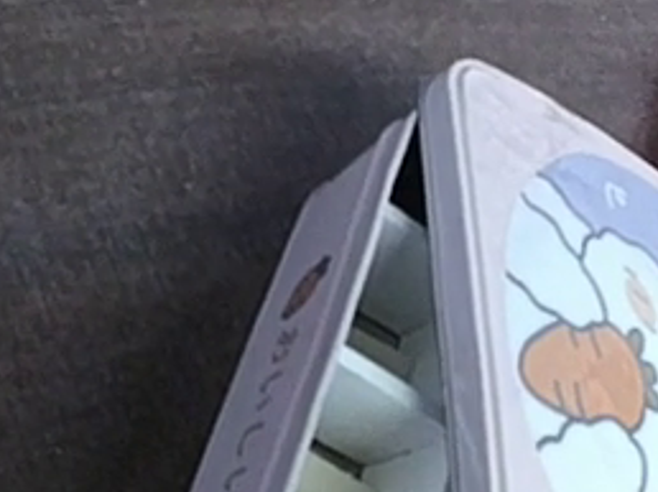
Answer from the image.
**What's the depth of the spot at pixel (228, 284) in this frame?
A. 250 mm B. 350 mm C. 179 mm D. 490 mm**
A.

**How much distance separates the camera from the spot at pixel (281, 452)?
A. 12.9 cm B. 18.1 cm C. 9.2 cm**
B.

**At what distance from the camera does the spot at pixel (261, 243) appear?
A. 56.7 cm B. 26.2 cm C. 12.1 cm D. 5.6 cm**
B.

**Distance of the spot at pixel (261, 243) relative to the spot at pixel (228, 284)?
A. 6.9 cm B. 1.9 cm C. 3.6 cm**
B.

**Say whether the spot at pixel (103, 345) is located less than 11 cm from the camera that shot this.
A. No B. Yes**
A.

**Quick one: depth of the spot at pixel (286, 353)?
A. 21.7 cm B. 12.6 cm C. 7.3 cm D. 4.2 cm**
A.

